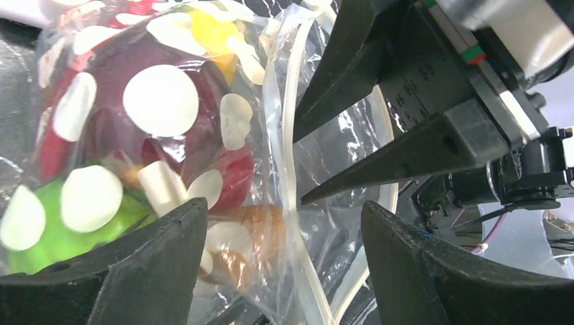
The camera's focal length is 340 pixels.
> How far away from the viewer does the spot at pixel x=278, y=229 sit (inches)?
approximately 6.5 in
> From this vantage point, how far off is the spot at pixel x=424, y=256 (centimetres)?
approximately 8.2 cm
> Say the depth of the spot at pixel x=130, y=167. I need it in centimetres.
approximately 14.0 cm
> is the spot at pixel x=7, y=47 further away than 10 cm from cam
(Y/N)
Y
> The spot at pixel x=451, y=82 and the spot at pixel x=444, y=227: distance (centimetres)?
approximately 38.0 cm
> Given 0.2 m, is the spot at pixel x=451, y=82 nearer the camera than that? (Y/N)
Y
